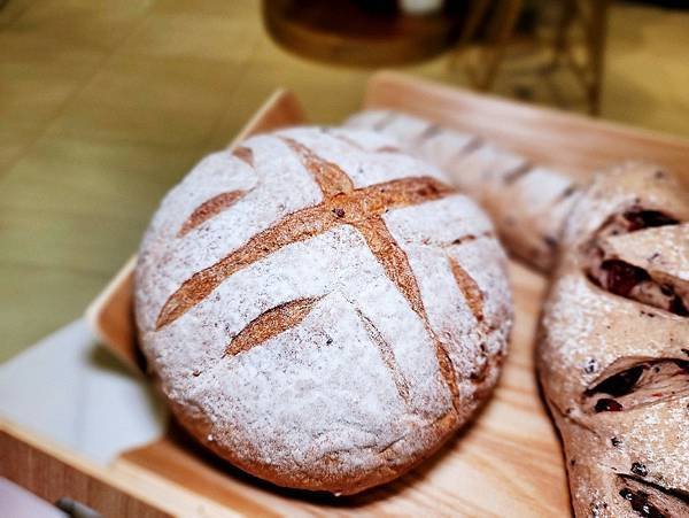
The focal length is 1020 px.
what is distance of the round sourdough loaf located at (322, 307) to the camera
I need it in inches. 21.4 in
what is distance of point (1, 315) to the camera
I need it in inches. 20.3 in
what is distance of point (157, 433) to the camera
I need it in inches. 23.7 in
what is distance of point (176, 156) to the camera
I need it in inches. 23.2 in
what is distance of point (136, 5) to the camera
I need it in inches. 21.4 in
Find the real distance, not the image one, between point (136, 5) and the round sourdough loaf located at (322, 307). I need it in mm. 189 mm
